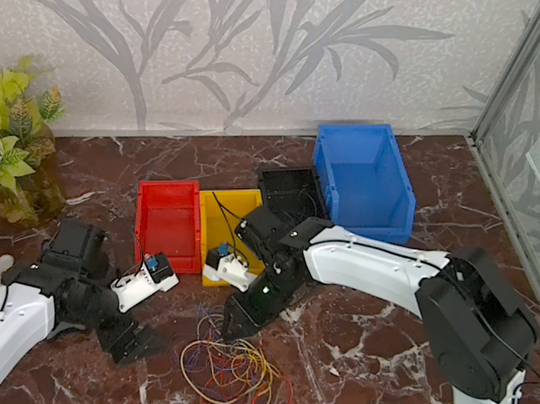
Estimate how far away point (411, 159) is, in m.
1.19
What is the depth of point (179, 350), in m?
0.90
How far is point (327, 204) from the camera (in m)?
1.00
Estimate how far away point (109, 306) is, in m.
0.73
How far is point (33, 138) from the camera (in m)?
0.97
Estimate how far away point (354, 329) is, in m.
0.93
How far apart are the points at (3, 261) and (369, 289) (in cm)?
70.7
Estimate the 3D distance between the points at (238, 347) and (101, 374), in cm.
23.3
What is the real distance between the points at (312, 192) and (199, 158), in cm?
27.5
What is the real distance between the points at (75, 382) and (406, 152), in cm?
84.7
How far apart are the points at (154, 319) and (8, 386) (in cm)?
26.0
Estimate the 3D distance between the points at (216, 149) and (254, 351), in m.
0.49
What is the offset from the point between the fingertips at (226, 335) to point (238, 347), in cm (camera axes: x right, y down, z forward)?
1.8, 1.4, -2.0
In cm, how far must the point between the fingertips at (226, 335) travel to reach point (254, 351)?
5.2
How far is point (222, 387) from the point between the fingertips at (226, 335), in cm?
8.1
